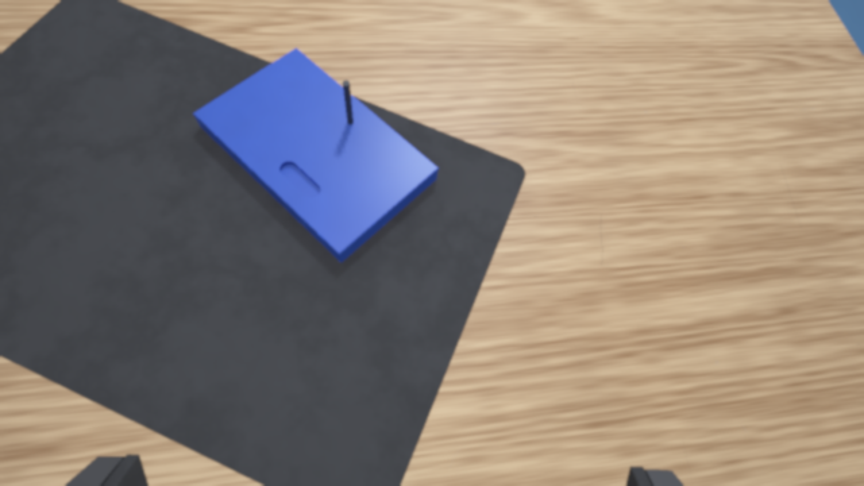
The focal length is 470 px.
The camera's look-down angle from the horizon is 66 degrees.
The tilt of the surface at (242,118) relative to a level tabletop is 0 degrees.
